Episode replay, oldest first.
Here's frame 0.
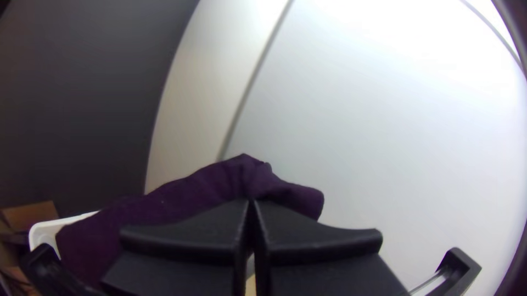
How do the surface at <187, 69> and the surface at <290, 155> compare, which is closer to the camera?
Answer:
surface at <290, 155>
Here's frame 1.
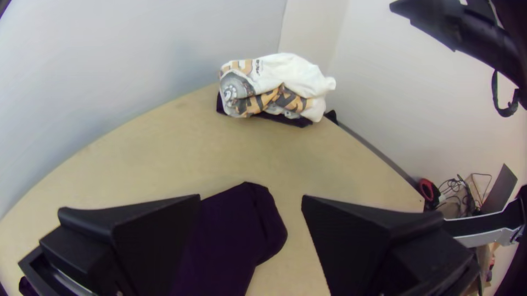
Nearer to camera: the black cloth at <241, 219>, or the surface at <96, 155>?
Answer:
black cloth at <241, 219>
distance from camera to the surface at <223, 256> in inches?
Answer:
10.2
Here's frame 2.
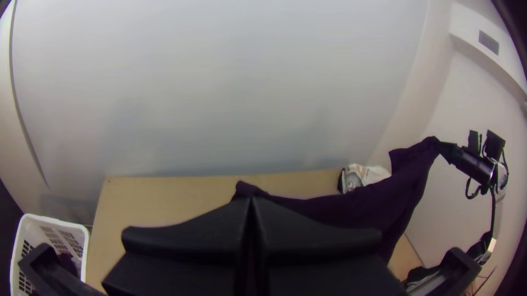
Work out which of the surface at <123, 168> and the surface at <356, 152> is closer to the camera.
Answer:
surface at <123, 168>
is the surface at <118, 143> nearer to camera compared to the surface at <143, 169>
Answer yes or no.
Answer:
Yes
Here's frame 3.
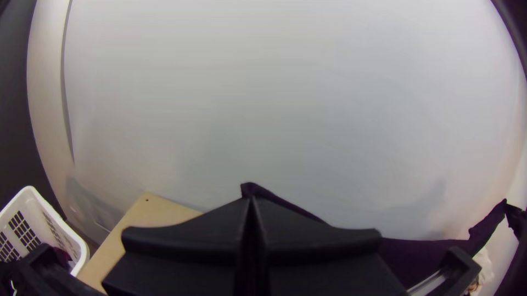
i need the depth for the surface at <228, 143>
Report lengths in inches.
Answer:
14.1
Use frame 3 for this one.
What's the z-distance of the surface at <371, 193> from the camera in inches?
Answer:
14.9
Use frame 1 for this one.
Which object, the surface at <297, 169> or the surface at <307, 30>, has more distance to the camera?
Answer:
surface at <307, 30>
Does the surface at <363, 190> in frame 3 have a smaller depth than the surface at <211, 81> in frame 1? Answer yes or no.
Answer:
Yes
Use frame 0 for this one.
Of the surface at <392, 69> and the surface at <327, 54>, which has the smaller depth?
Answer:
surface at <392, 69>
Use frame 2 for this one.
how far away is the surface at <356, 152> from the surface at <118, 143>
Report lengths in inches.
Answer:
45.4
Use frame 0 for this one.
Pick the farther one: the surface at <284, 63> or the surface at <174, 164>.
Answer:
surface at <174, 164>
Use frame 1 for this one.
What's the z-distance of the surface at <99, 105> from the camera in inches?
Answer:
14.6
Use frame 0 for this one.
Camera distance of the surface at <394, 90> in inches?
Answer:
14.4
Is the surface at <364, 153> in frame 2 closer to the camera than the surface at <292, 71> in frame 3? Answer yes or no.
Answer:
No
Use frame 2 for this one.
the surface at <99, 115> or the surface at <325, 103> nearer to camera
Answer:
surface at <99, 115>
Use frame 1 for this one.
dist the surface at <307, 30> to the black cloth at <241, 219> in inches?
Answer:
43.0
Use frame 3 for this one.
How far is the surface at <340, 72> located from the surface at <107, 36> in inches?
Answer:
19.2
